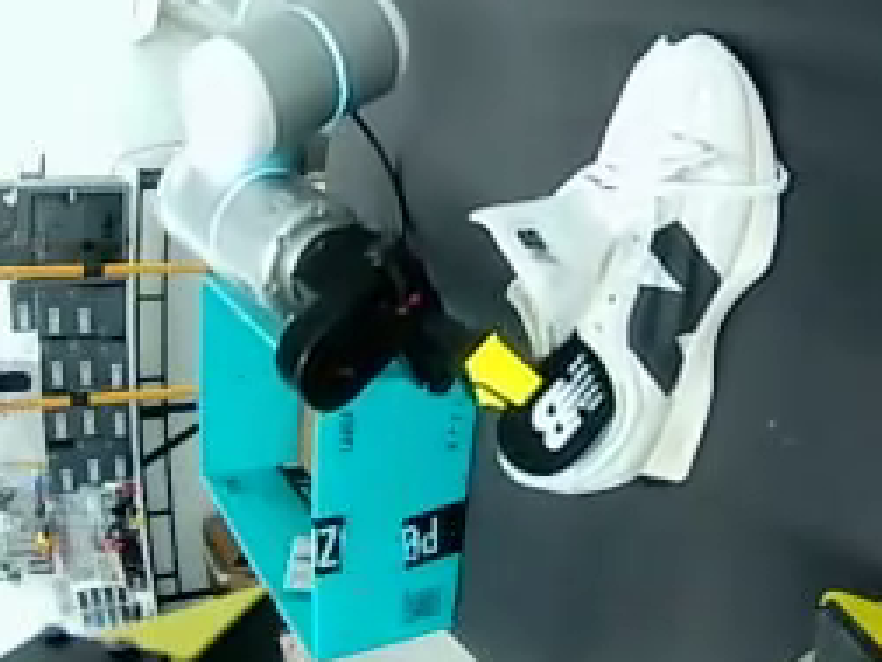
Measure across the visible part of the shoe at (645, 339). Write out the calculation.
Physical size ≈ 24.8 cm
Opposite edges: (618, 98), (662, 481)
Size in the image = √((662 − 618)² + (481 − 98)²) = 386 px
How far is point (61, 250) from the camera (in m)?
2.405
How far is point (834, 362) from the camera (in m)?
0.392
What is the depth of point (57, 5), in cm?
236.0
